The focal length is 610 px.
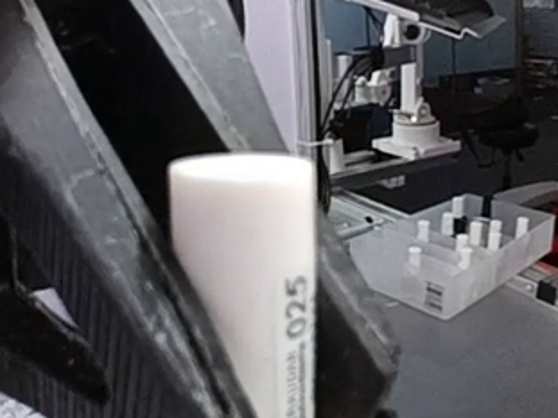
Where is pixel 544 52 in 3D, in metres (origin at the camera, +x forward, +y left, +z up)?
(4.403, -2.096, 1.205)

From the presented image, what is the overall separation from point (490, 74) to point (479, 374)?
4.130m

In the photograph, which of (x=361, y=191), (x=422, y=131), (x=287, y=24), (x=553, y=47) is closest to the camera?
(x=287, y=24)

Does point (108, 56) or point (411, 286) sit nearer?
point (108, 56)

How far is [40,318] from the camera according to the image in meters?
0.088

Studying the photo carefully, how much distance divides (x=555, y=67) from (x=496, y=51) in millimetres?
603

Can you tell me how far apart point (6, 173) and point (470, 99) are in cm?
416.3

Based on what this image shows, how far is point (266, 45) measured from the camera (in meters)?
0.703

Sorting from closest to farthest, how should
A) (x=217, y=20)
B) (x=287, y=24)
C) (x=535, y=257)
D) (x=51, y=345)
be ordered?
1. (x=51, y=345)
2. (x=217, y=20)
3. (x=287, y=24)
4. (x=535, y=257)

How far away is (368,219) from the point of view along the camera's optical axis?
1035 mm

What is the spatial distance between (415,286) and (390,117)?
0.714 m

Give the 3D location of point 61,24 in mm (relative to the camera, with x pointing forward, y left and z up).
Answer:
(98, 37, 32)

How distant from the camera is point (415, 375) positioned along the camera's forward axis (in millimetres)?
612

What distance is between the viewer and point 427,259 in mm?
729

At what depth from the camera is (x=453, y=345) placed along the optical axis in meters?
0.664

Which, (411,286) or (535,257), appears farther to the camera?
(535,257)

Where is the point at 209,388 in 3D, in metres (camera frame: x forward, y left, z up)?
(0.052, 0.006, -0.016)

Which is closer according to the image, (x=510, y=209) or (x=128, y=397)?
(x=128, y=397)

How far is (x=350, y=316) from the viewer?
0.069 m

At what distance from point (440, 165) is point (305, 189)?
1345 mm

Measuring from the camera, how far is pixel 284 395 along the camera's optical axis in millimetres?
58

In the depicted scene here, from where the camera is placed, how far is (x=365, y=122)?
4.519 ft
